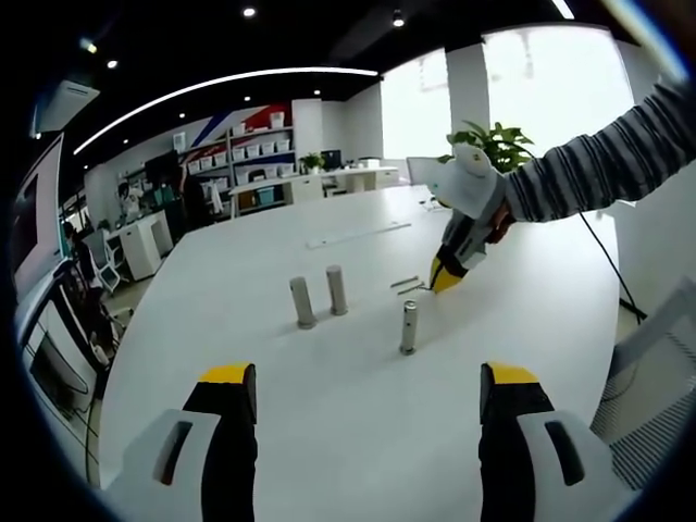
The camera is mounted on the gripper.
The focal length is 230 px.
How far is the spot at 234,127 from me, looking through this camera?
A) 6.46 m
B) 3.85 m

B

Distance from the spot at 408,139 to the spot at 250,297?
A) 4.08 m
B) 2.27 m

A

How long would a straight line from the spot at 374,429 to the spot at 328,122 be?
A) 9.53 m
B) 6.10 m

B

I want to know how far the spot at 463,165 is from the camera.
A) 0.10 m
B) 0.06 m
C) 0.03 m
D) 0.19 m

D

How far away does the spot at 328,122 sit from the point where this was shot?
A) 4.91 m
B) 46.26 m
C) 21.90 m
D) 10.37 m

A

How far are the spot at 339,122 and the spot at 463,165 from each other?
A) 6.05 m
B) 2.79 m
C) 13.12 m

A

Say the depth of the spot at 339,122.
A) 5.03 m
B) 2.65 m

A

